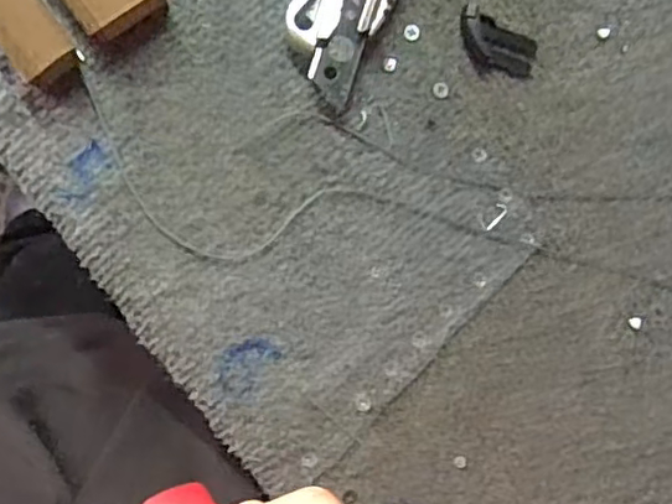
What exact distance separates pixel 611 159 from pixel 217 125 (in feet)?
0.573

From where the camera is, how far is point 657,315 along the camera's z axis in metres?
0.341

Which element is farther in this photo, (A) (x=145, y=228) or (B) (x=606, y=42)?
(B) (x=606, y=42)

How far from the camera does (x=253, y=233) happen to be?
1.028 feet

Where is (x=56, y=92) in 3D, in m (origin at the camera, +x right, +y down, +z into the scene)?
(-0.113, -0.064, 0.302)

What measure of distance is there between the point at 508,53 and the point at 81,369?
26.9cm

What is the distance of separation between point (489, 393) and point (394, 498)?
2.43 inches

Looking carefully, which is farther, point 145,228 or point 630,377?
point 630,377

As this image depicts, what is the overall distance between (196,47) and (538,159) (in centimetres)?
15.5

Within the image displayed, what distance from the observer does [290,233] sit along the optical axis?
316 millimetres

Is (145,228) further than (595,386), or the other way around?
(595,386)

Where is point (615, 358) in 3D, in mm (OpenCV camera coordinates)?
(126, 48, 338)

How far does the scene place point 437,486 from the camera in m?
0.324

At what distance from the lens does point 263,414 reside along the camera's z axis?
0.311m

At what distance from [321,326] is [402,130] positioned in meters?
0.090

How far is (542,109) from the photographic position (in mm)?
333

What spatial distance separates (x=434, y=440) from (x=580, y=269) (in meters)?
0.100

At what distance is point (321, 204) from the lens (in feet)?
1.041

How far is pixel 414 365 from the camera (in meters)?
0.323

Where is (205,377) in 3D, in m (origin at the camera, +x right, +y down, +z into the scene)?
(-0.054, 0.052, 0.308)

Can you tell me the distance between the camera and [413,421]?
1.061ft
